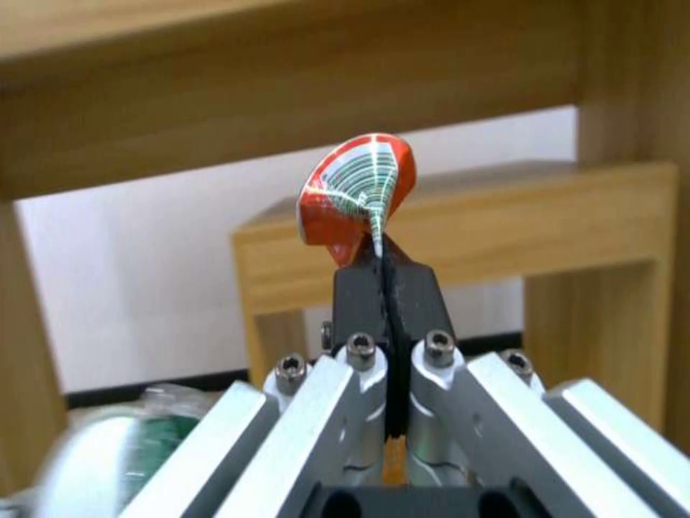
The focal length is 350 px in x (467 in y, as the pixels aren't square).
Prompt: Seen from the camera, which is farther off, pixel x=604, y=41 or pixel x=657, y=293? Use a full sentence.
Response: Of pixel x=604, y=41 and pixel x=657, y=293, the one sitting further away is pixel x=604, y=41.

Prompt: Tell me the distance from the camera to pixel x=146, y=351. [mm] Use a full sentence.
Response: In this image, the depth of pixel x=146, y=351 is roughly 1180 mm.

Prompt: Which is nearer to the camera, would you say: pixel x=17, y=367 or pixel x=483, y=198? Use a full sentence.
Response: From the camera's viewpoint, the closer of pixel x=17, y=367 and pixel x=483, y=198 is pixel x=483, y=198.

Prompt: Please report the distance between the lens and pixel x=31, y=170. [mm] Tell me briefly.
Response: Pixel x=31, y=170 appears at a camera distance of 753 mm.

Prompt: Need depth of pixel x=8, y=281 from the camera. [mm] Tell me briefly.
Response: Pixel x=8, y=281 is at a depth of 804 mm.

